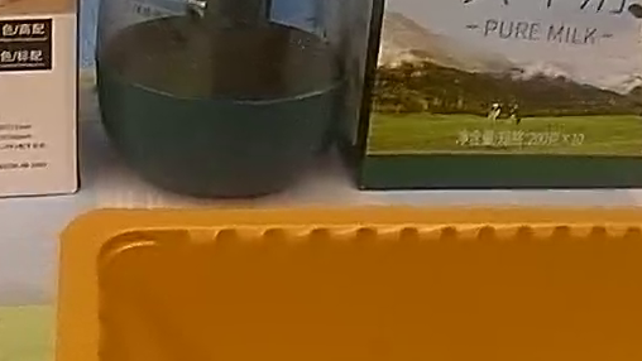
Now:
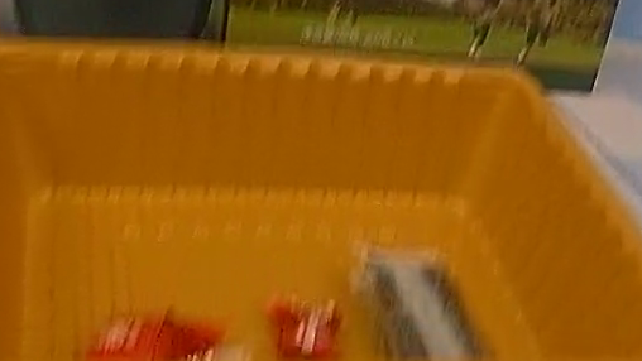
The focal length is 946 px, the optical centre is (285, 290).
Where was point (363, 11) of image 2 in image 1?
[528, 111]
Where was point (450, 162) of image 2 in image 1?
out of view
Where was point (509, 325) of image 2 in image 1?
out of view
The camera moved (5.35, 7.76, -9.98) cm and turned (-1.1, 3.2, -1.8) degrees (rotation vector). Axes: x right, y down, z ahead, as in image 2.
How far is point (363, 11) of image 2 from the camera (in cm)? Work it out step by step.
In image 1: (528, 111)
Lens distortion: too large to triangulate
Depth by eye: about 58.1 cm
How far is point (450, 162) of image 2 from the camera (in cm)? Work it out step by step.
In image 1: out of view, so can't triangulate
Depth by eye: about 46.6 cm
